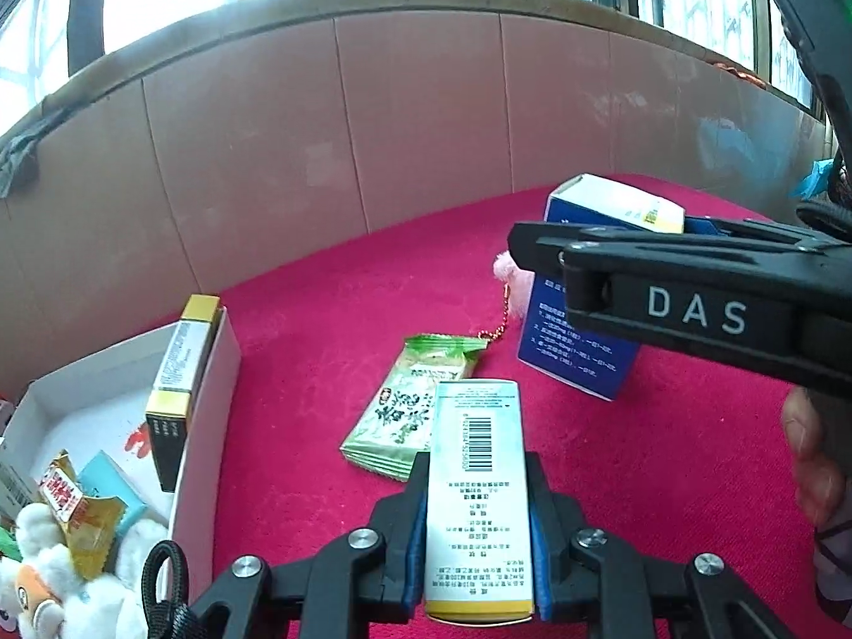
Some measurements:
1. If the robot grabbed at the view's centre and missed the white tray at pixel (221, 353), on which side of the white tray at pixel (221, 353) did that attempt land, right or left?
Right.
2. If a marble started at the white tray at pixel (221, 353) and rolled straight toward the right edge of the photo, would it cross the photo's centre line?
Yes.
